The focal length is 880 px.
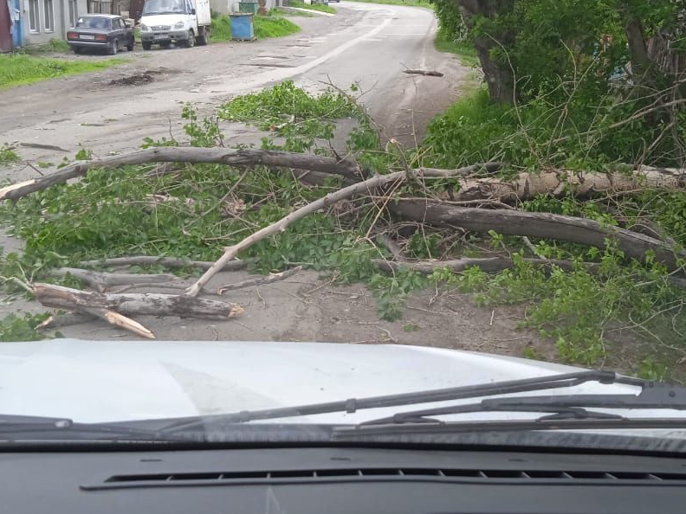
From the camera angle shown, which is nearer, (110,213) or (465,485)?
(465,485)

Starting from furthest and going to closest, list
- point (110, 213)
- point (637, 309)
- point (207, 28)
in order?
point (207, 28), point (110, 213), point (637, 309)

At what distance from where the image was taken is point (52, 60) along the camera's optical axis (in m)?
26.3

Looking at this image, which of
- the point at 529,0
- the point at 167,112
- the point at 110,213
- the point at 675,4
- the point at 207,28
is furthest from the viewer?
the point at 207,28

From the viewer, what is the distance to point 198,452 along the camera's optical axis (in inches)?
87.7

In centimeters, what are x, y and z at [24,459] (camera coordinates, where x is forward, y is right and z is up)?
(217, -77, -49)

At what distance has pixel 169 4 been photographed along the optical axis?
33.5 m

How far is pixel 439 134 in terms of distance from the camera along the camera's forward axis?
30.8 ft

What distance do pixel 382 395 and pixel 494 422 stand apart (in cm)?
53

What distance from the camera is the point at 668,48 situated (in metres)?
9.34

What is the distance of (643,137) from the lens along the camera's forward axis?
9207mm

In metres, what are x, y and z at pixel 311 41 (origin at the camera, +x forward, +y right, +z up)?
(35.79, -1.28, 8.75)

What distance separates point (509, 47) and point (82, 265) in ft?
23.4

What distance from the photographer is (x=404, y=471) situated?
208 centimetres

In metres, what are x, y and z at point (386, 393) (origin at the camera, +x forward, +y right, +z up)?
(2.88, 0.14, -0.44)

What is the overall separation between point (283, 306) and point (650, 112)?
501 cm

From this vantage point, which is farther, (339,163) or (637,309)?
(339,163)

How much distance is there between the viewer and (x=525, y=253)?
7.52 m

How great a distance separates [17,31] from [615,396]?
30394mm

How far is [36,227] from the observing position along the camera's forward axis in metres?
7.62

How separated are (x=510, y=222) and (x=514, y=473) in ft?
17.7

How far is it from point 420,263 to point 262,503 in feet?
17.5

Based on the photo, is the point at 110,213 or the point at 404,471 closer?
the point at 404,471
